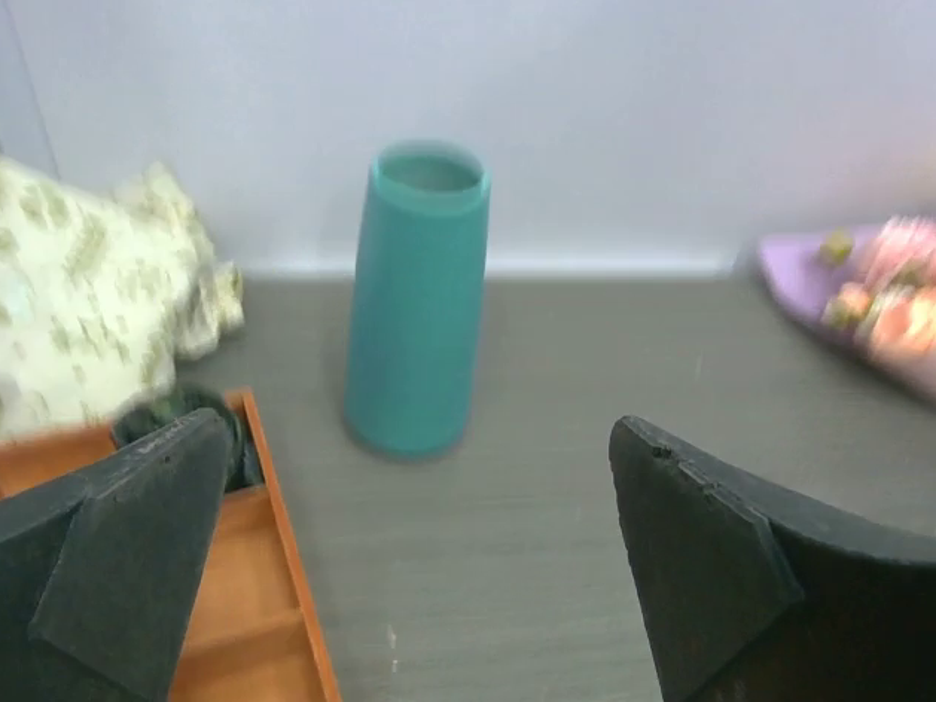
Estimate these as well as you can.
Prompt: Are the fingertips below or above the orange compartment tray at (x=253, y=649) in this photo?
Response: Above

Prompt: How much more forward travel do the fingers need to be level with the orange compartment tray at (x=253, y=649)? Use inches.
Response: 0.6 in

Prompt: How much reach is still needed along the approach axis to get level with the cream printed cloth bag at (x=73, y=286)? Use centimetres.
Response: 24.9 cm

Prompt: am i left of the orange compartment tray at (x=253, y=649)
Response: No

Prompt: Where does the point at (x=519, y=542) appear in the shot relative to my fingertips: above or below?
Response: Below

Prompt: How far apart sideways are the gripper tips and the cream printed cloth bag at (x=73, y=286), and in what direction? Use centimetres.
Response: Left 25.2 cm

